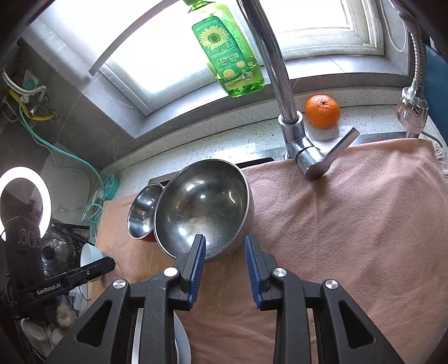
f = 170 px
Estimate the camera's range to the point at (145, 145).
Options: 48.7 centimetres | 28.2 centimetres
48.7 centimetres
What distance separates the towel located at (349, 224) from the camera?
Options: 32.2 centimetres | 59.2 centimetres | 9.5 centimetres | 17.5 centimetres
17.5 centimetres
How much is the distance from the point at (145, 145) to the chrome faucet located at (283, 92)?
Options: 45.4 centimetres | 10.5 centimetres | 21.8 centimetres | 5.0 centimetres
45.4 centimetres
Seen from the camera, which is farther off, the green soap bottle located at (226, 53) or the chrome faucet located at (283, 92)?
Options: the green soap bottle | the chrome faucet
the green soap bottle
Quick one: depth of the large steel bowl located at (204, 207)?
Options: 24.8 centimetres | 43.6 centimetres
24.8 centimetres
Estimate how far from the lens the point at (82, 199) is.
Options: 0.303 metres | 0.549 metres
0.549 metres
